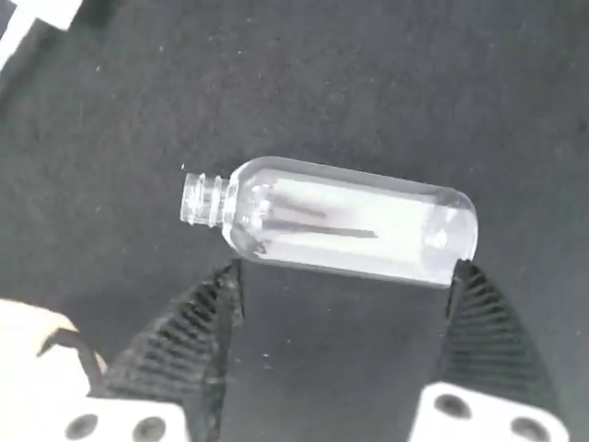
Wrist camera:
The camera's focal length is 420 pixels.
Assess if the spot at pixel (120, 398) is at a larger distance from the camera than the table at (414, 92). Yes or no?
No
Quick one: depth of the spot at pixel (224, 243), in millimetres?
About 185 millimetres
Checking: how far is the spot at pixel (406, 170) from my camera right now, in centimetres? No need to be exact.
About 19 centimetres
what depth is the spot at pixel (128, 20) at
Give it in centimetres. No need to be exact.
About 15 centimetres
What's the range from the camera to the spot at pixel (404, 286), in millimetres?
About 215 millimetres
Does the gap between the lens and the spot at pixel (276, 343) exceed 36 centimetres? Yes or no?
No
